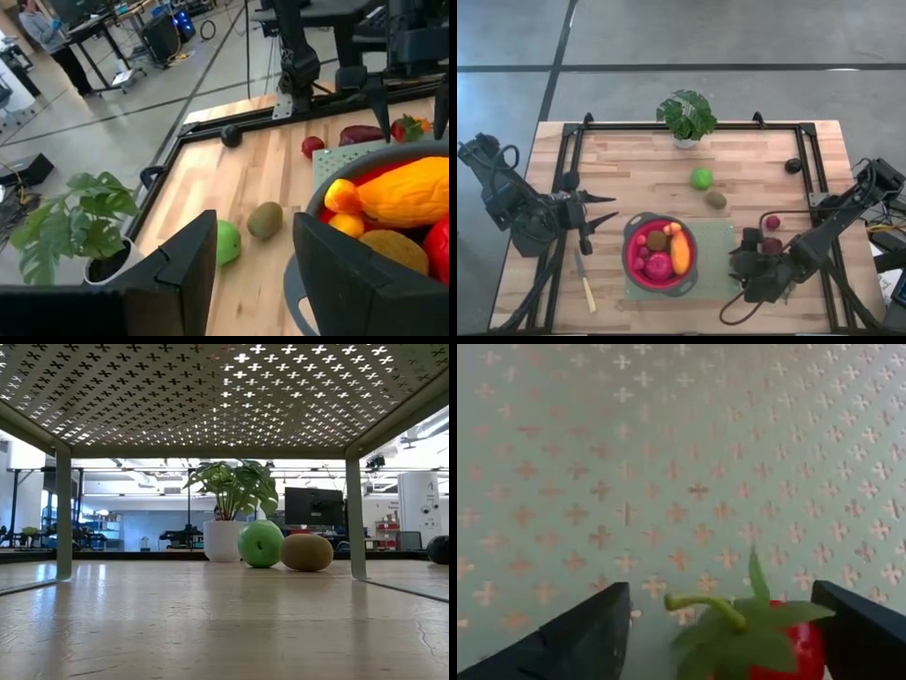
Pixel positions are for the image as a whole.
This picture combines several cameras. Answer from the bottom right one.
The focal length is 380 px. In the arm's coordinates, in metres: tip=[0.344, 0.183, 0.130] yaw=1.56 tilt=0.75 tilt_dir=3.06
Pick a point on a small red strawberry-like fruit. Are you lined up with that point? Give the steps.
Small red strawberry-like fruit: at (771, 670)
Going straight down, the gripper lands at: (730, 602)
Error right in the image: about 0.005 m
Error up in the image: about -0.020 m
Image right, in the arm's axes = (cos(yaw), sin(yaw)) = (cos(1.56), sin(1.56)) = (0.011, 1.000)
Image up, in the arm's axes = (-sin(yaw), cos(yaw)) = (-1.000, 0.011)
Move = error right * image right + error up * image up = 0.005 * (0.011, 1.000) + (-0.020) * (-1.000, 0.011) = (0.020, 0.005) m
Target = tip + move = (0.344, 0.183) + (0.020, 0.005) = (0.364, 0.188) m
Length of the move = sqrt(0.020^2 + 0.005^2) = 0.021 m
Lined up (within 0.02 m)? 0.021 >= 0.02, so no
